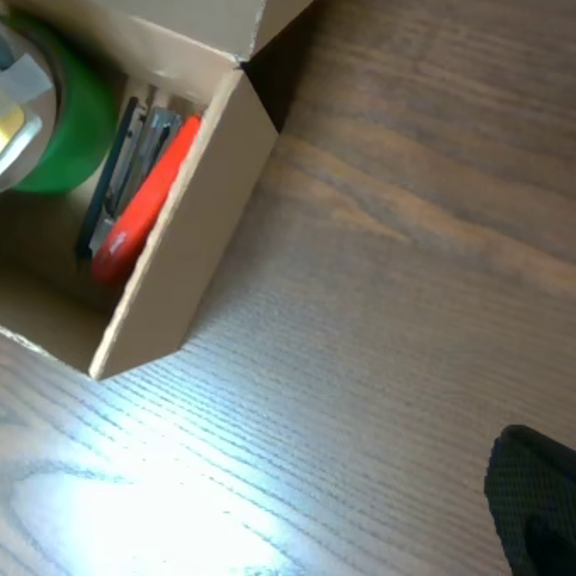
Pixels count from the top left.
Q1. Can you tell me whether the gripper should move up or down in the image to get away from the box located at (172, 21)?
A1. down

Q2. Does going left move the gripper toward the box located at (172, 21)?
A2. yes

